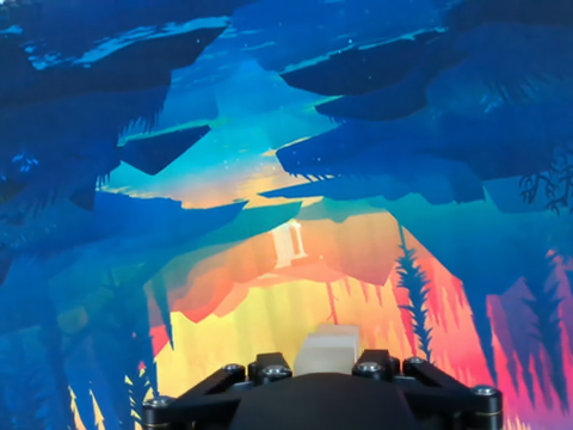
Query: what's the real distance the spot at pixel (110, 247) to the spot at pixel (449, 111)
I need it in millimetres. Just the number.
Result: 260
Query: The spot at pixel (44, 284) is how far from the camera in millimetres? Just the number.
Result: 409
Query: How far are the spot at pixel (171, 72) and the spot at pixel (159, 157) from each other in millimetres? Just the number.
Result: 61
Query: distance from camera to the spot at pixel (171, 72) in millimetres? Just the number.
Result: 394
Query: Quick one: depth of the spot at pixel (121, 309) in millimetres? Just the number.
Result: 402
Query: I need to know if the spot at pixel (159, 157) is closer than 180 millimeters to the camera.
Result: no
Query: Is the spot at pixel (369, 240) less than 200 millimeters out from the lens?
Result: no
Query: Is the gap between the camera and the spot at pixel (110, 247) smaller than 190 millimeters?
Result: no
